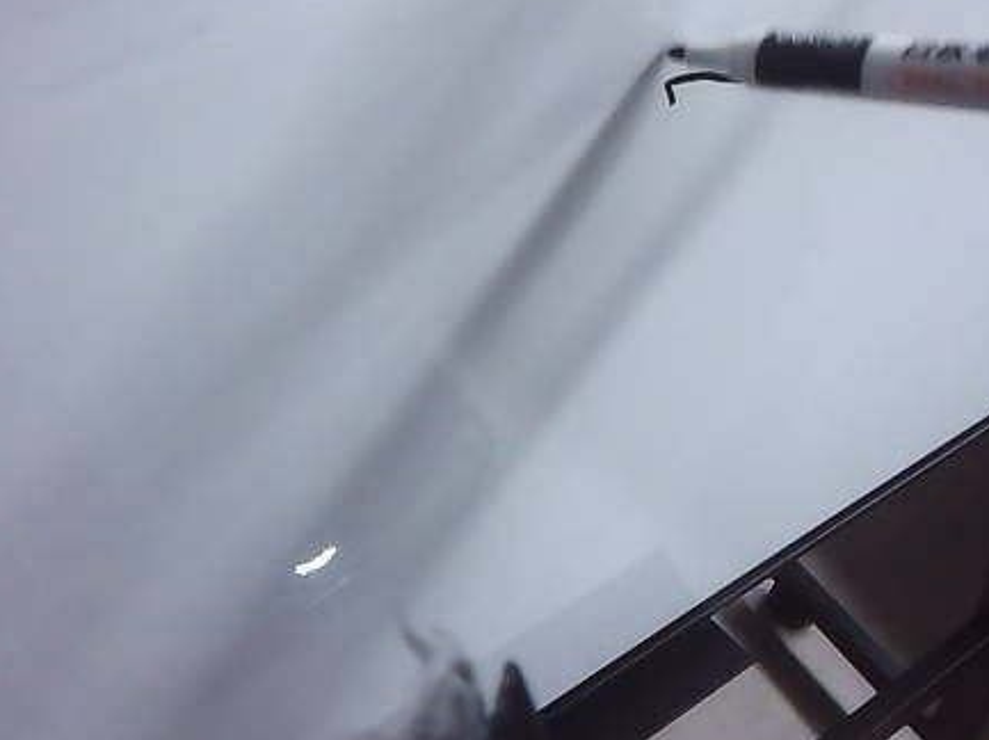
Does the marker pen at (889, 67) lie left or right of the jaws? right
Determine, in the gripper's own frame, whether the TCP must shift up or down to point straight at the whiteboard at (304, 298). down
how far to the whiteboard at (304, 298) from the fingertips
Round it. 18 centimetres
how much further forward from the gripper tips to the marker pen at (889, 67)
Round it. 17 centimetres
